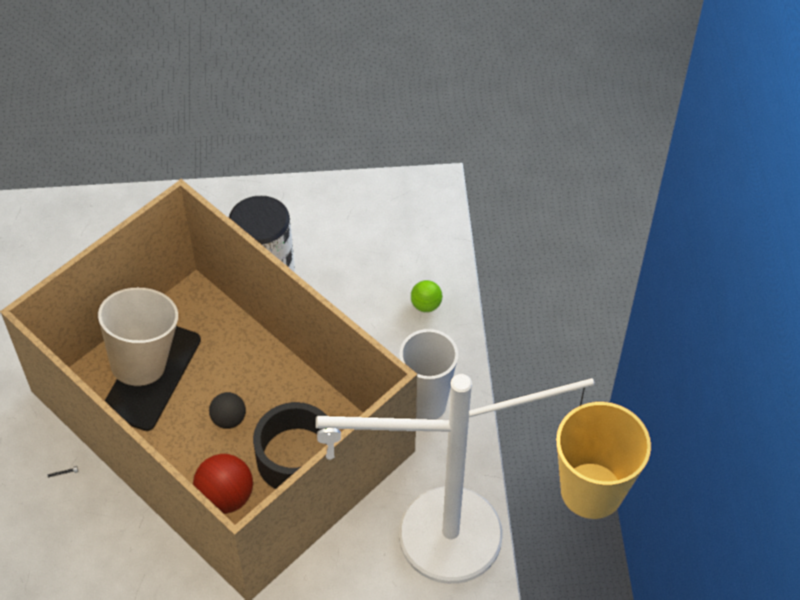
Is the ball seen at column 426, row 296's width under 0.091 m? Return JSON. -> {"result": true}
